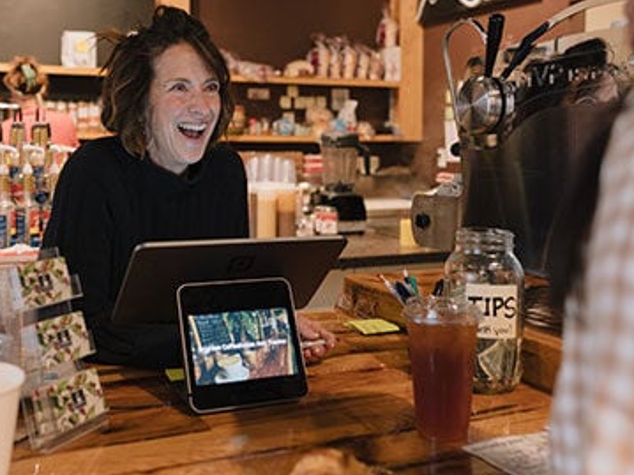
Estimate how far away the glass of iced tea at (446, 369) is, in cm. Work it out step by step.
Edge pixels: (441, 294), (441, 444)
True size ≈ 21.1 cm
Size in pixels = 444 − 294 = 150 px
Focal length ≈ 780 px
Depth = focal length × true size ÷ size in pixels = 780 × 21.1 ÷ 150 = 109.7 cm
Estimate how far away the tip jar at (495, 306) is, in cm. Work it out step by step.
Edge pixels: (469, 227), (511, 390)
True size ≈ 27.9 cm
Size in pixels = √((511 − 469)² + (390 − 227)²) = 168 px
Depth = focal length × true size ÷ size in pixels = 780 × 27.9 ÷ 168 = 129.5 cm
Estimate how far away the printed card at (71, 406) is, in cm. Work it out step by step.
Edge pixels: (25, 416), (104, 392)
True size ≈ 11.3 cm
Size in pixels = √((104 − 25)² + (416 − 392)²) = 83 px
Depth = focal length × true size ÷ size in pixels = 780 × 11.3 ÷ 83 = 106.2 cm
